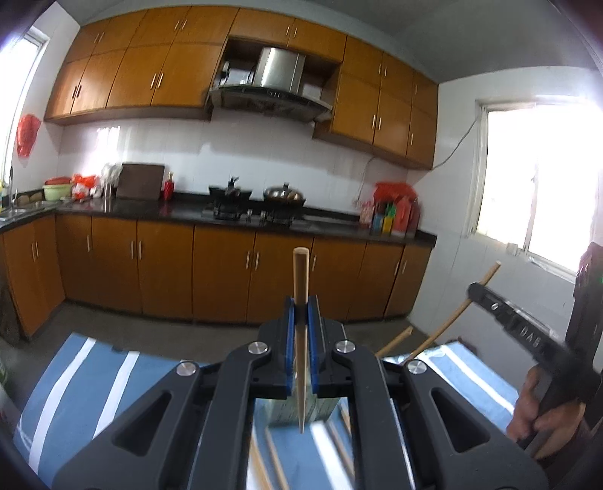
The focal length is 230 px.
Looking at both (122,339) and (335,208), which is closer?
(122,339)

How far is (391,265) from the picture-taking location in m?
1.769

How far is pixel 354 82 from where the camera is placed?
1.469m

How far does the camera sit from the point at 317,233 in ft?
4.943

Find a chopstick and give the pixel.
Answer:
[301, 279]

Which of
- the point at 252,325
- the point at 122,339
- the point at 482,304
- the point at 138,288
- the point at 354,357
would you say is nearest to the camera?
the point at 354,357

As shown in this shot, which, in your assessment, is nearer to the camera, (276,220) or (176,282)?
(176,282)

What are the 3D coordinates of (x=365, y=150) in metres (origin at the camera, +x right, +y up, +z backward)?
(0.589, 0.860, -1.920)

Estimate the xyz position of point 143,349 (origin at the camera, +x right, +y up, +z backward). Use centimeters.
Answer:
(-95.4, -62.7, -106.1)

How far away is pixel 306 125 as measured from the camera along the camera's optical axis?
1.830 metres

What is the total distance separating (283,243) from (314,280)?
358mm

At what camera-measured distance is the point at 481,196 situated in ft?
4.935

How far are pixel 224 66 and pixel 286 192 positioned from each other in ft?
3.935

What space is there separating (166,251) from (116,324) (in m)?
0.686

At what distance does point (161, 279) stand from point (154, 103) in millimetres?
1196

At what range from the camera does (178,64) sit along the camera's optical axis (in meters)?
1.067

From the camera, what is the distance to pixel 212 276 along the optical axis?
1382mm

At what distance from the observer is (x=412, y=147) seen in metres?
1.771
